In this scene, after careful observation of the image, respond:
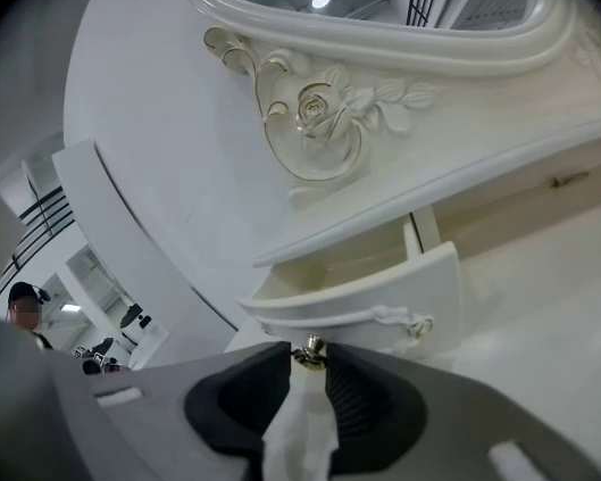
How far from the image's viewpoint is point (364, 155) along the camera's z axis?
19.4 cm

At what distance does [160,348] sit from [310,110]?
1.02 meters

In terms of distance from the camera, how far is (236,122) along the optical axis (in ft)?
0.89

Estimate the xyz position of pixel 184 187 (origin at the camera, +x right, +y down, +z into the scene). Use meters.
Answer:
(-0.314, -0.151, 0.415)

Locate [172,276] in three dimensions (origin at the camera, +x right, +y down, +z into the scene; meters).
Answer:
(-0.648, 0.168, 0.738)

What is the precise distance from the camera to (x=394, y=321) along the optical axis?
83mm

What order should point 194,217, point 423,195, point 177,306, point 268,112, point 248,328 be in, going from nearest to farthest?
1. point 423,195
2. point 268,112
3. point 248,328
4. point 194,217
5. point 177,306

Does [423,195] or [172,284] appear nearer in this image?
[423,195]

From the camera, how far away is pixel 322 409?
0.10 meters

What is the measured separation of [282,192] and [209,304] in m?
0.81

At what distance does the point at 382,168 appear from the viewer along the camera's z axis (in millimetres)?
194

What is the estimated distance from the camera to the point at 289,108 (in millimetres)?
198

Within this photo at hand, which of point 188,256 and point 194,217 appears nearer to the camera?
point 194,217

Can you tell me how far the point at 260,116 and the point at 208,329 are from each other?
966 millimetres

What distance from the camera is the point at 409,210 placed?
8.9 cm

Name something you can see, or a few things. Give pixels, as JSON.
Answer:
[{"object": "small brass knob", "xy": [310, 355]}]

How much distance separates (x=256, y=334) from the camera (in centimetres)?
23.5

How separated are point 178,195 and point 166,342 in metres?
0.70
